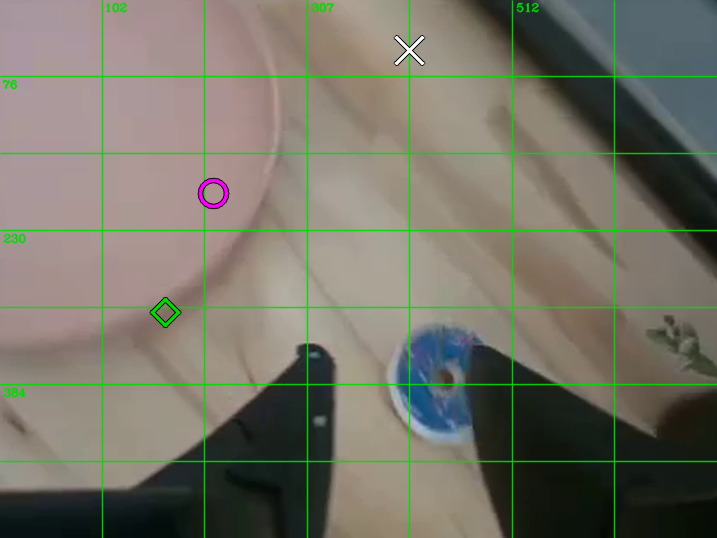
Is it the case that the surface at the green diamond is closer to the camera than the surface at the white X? Yes
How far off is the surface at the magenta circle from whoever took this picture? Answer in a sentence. The camera depth at the surface at the magenta circle is 24.0 cm.
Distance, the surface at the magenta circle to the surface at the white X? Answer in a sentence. The Euclidean distance from the surface at the magenta circle to the surface at the white X measures 12.8 cm.
